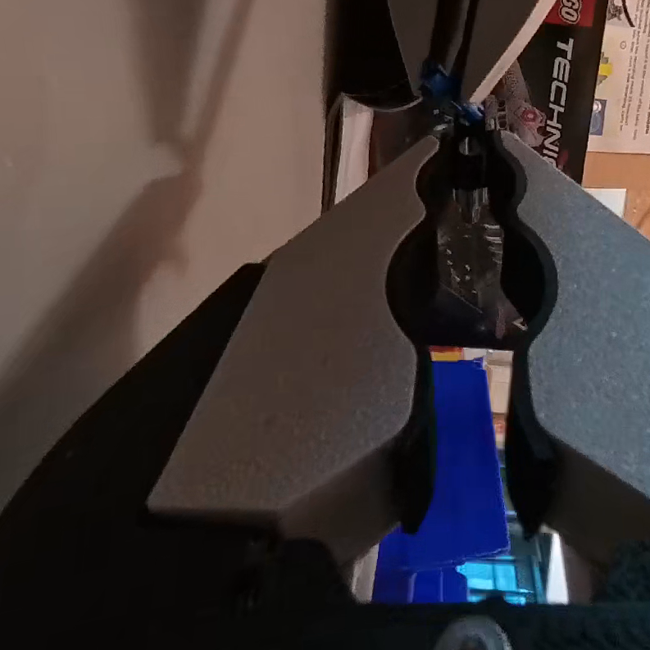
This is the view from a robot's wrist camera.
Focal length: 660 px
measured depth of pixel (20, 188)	8.9 centimeters.
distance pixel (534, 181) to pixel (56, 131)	7.1 centimeters.
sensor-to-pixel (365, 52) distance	28.7 centimeters.
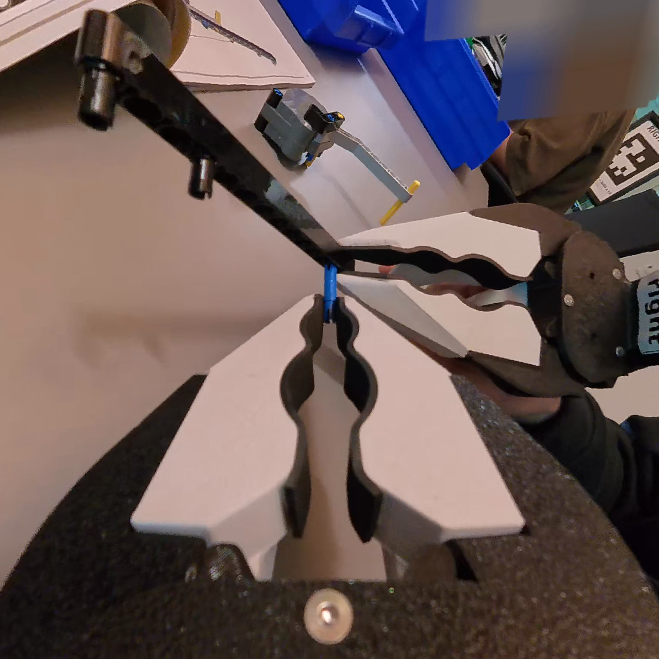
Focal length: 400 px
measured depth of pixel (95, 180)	15.1 centimeters.
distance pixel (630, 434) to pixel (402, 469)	37.3 centimeters.
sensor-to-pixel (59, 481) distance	10.3 centimeters.
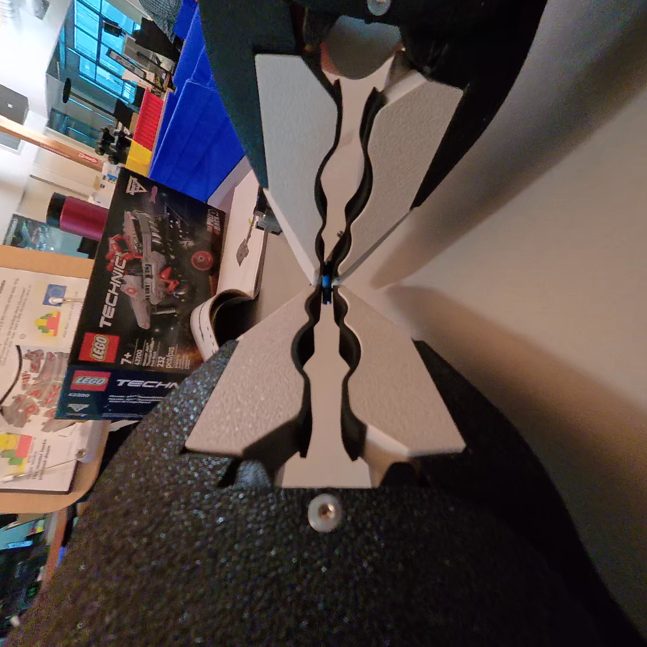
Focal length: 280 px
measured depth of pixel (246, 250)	35.1 centimeters.
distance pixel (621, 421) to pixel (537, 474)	5.7 centimeters.
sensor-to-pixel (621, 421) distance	8.9 centimeters.
